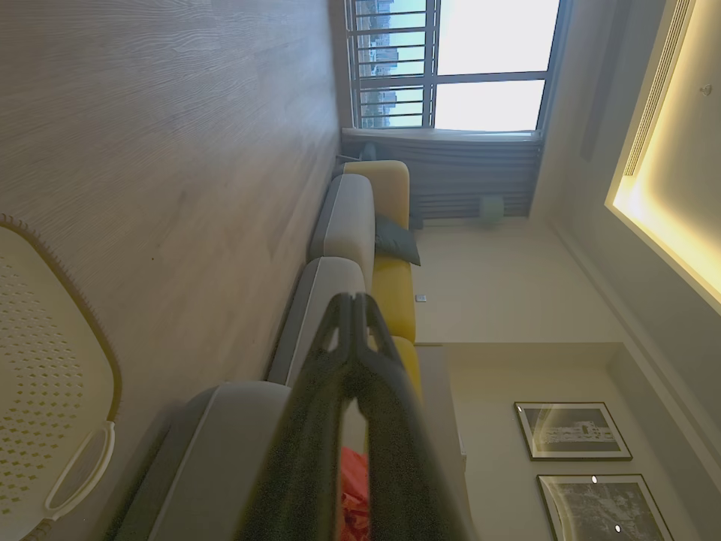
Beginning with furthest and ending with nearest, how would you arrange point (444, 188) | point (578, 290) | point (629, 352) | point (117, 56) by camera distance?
1. point (444, 188)
2. point (578, 290)
3. point (629, 352)
4. point (117, 56)

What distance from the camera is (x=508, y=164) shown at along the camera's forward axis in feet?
13.698

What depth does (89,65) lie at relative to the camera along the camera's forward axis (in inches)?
23.77

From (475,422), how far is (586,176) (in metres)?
3.053

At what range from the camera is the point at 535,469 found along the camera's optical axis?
97.56 inches

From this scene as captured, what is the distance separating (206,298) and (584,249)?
165.55 inches

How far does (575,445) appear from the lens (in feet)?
8.571

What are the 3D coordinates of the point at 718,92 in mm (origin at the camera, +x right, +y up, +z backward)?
(2614, 1297, -2498)

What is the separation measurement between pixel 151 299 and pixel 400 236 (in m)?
2.611

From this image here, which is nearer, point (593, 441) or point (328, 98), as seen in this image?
point (593, 441)

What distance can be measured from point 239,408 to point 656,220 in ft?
12.402

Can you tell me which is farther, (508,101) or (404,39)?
(508,101)

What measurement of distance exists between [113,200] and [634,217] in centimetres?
410.3

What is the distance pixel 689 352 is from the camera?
2.645 meters

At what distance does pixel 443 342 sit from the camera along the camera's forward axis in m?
2.854

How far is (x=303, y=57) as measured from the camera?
2192 mm

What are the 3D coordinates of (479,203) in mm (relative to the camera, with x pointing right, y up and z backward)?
(1427, 819, -4396)

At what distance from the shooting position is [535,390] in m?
2.980

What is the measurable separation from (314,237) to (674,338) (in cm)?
288.3

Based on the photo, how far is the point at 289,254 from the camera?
6.110 ft

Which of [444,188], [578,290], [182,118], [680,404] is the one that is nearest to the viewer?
[182,118]

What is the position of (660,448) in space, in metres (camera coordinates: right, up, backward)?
(2.084, -1.245, -2.492)
